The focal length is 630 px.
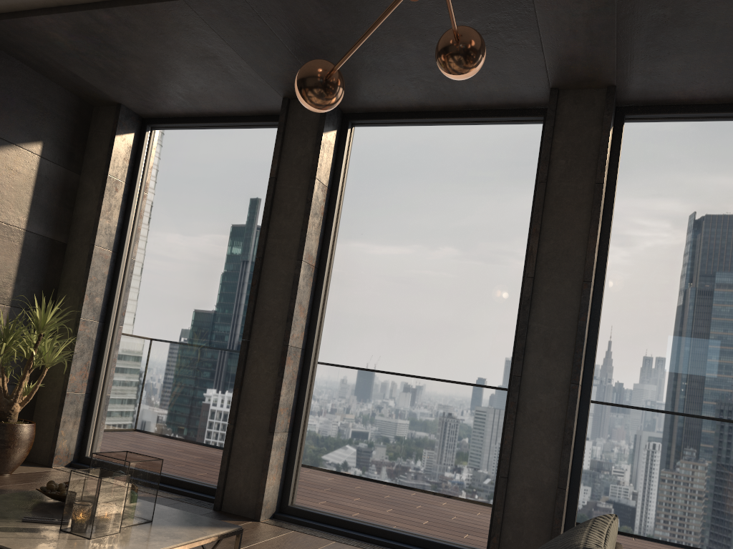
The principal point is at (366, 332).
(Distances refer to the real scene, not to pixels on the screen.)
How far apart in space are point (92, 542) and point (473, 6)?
3.02m

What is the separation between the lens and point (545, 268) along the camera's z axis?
12.5ft

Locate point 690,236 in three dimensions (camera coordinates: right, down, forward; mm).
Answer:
(1944, -573, 3794)

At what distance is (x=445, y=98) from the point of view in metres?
4.27

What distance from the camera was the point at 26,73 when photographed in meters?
4.77

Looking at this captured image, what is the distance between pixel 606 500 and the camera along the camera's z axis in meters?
3.77

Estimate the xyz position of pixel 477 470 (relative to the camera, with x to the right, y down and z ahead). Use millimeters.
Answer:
(711, 891, 4066)

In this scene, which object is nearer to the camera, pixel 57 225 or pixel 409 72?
pixel 409 72

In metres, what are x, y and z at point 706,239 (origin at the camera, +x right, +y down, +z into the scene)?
(2.02, -0.55, 3.76)

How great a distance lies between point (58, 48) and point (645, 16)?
3770 millimetres

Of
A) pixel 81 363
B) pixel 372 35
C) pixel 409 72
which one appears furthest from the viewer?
pixel 81 363

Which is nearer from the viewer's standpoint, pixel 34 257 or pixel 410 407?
pixel 410 407

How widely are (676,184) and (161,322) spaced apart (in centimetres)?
387

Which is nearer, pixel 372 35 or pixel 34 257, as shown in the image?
pixel 372 35

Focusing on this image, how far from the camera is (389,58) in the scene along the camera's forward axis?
387cm

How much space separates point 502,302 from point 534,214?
0.62 metres

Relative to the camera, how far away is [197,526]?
8.73 feet

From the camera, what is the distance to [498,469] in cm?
398

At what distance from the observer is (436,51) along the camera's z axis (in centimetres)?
239

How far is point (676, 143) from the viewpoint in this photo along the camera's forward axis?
389cm

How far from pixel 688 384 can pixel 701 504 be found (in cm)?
68

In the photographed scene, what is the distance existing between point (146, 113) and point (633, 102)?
12.5 feet

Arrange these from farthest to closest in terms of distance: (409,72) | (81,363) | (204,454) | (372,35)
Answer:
(81,363), (204,454), (409,72), (372,35)
